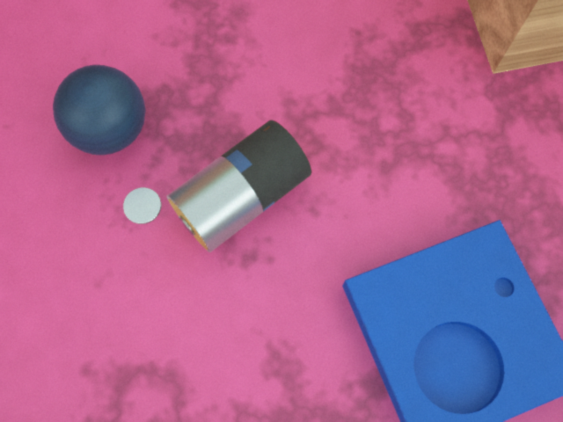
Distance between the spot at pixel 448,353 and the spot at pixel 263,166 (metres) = 0.118
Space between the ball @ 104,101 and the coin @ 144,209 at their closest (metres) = 0.020
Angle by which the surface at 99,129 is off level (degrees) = 52
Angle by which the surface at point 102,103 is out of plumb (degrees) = 66
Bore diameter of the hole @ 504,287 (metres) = 0.009
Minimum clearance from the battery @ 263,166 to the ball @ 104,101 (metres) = 0.033
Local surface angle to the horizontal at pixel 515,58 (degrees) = 90
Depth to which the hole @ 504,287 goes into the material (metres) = 0.003
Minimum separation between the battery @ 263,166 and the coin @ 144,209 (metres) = 0.009
